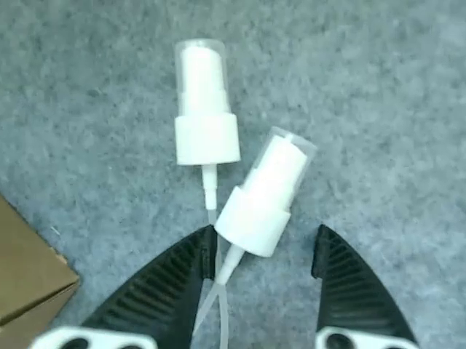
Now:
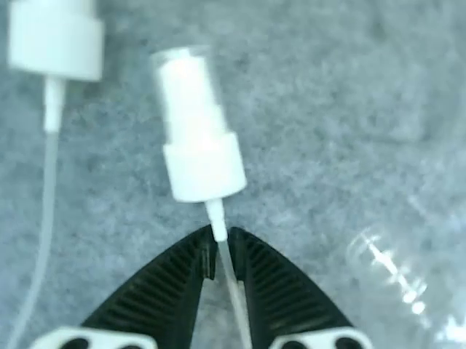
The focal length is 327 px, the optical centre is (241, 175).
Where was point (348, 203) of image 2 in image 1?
out of view
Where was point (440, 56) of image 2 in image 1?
out of view
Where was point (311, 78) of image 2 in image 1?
[450, 155]
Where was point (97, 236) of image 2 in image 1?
[240, 304]
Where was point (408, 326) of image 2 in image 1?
out of view
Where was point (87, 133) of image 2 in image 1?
hidden
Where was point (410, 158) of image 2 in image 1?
out of view
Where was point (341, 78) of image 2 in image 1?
out of view
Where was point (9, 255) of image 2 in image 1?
hidden
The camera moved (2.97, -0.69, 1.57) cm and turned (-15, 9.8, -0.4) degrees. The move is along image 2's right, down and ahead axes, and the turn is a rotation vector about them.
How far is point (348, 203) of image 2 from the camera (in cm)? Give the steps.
Match in image 1: out of view, so can't triangulate
Estimated depth ~ 11.3 cm
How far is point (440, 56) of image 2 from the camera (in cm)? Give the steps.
Match in image 1: out of view, so can't triangulate
Estimated depth ~ 9.7 cm
